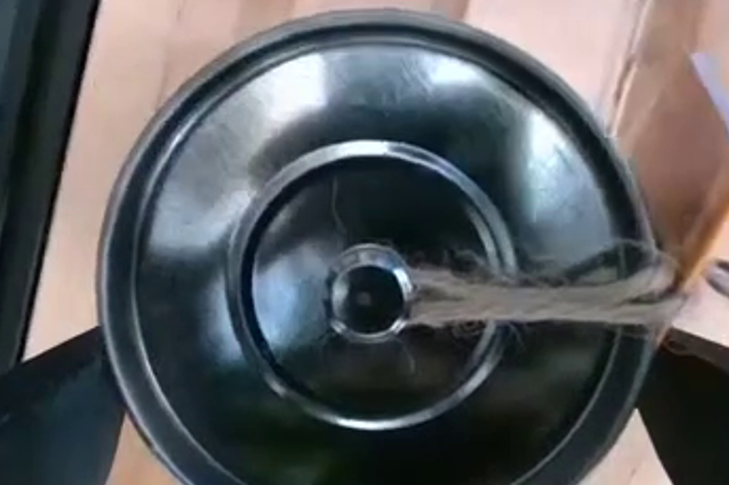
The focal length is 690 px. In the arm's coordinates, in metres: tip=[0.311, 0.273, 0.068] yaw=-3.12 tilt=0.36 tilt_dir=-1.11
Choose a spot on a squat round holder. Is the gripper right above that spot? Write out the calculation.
Squat round holder: at (367, 282)
Going straight down, the gripper lands at: (395, 346)
Offset right in the image ≈ -0.003 m
Offset up in the image ≈ 0.012 m
Image right, in the arm's axes = (cos(yaw), sin(yaw)) = (cos(-3.12), sin(-3.12)) = (-1.000, -0.022)
Image up, in the arm's axes = (-sin(yaw), cos(yaw)) = (0.022, -1.000)
Move = offset right · image right + offset up · image up = -0.003 · (-1.000, -0.022) + 0.012 · (0.022, -1.000) = (0.003, -0.012) m
Goal = tip + move = (0.311, 0.273) + (0.003, -0.012) = (0.314, 0.261) m
Length of the move = √(0.003² + (-0.012)²) = 0.012 m
Lined up (within 0.02 m)? 0.012 < 0.02, so yes
